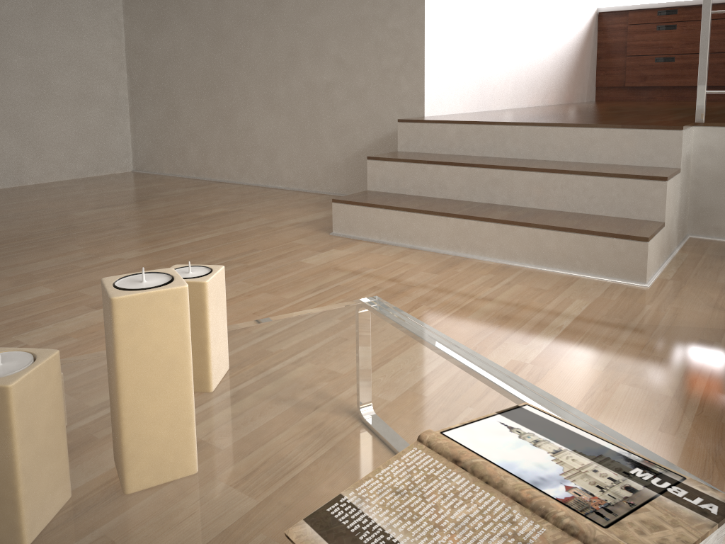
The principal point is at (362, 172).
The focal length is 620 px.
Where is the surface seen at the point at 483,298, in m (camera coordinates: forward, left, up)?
(1.78, -0.35, -0.36)

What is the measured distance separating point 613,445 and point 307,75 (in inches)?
122

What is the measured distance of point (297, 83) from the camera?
3.57 meters

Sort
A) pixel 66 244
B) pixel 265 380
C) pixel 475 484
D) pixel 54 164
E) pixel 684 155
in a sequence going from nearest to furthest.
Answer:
pixel 475 484, pixel 265 380, pixel 684 155, pixel 66 244, pixel 54 164

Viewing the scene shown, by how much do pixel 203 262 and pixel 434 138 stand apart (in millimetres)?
1177

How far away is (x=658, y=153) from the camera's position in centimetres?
226

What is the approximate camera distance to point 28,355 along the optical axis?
1.71ft

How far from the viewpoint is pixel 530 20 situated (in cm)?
414

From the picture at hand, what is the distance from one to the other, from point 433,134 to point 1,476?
95.7 inches

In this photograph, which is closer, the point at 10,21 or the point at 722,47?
the point at 10,21

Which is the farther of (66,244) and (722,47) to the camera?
(722,47)

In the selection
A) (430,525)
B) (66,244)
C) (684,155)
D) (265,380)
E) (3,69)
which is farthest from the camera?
(3,69)

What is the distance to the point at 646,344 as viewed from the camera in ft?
4.76

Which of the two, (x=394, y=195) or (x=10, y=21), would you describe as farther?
(x=10, y=21)

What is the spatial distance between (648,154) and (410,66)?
1.25 m

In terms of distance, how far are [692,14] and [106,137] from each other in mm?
4610

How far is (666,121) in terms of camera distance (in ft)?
8.15

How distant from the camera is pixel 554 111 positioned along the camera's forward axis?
11.5ft

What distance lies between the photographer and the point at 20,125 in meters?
3.94

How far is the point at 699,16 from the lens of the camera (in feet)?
16.2

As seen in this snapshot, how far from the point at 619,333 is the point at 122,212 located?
94.4 inches

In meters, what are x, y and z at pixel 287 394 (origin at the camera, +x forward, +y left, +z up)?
(0.73, 0.09, -0.26)

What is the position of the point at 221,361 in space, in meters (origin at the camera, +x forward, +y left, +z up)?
(0.76, 0.17, -0.23)
